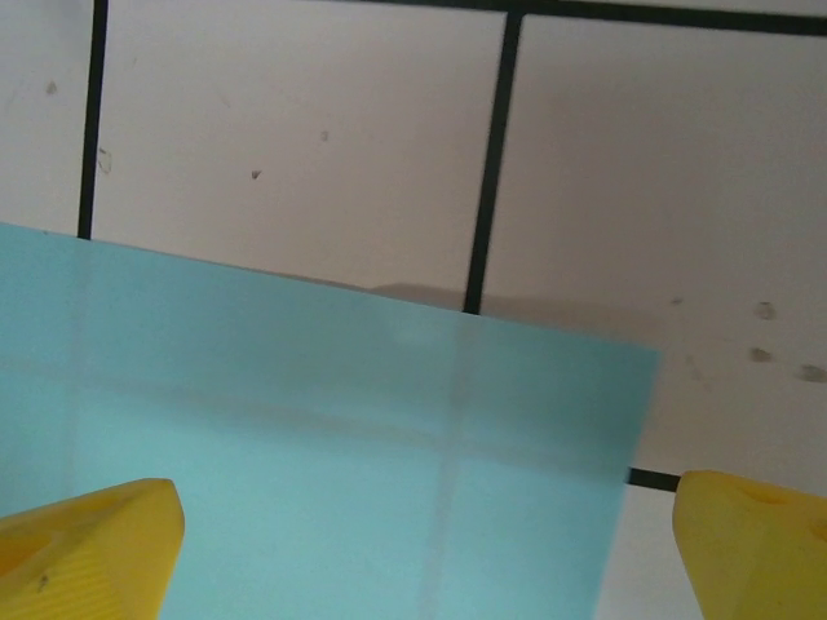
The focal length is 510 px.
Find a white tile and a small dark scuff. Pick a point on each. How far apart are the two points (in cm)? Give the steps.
White tile: pixel (662, 209), depth ≈ 11.0 cm
Small dark scuff: pixel (810, 373), depth ≈ 10.9 cm
Gap across the image ≈ 4.8 cm
Depth gap = 11.0 − 10.9 = 0.1 cm
Total distance = √(gap across the image² + depth gap²) = √(4.8² + 0.1²) = 4.8 cm
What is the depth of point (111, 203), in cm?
12.7
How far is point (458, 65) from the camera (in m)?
0.11
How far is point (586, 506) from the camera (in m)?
0.12
